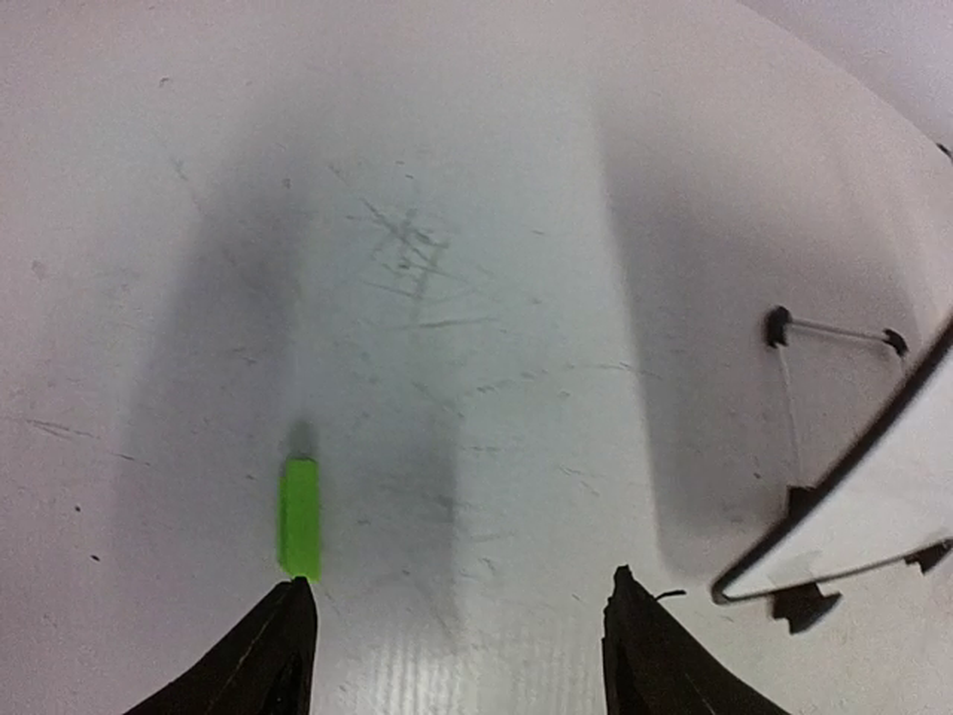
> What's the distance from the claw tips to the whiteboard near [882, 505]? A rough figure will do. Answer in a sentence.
The separation between the fingertips and the whiteboard measures 16 cm.
